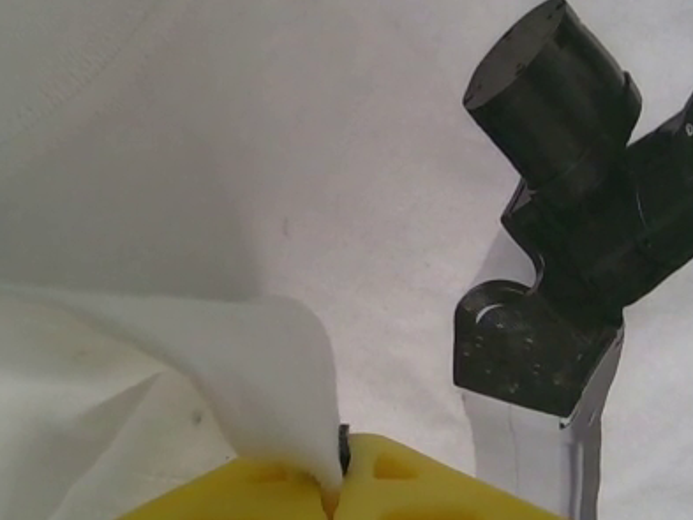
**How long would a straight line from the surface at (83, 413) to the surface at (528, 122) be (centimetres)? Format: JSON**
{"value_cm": 10.9}

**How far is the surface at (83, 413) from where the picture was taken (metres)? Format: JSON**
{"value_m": 0.120}

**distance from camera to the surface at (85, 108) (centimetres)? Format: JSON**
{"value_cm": 11.9}

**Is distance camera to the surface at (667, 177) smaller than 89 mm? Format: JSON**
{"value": false}

